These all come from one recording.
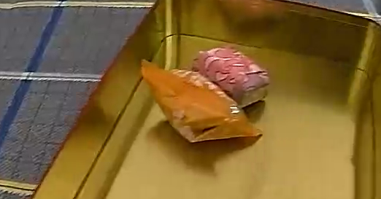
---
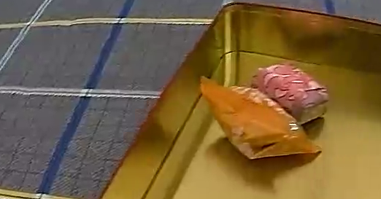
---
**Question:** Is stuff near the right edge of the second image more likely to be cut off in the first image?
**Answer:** no

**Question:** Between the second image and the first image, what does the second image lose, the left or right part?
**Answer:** right

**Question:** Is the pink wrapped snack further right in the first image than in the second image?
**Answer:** no

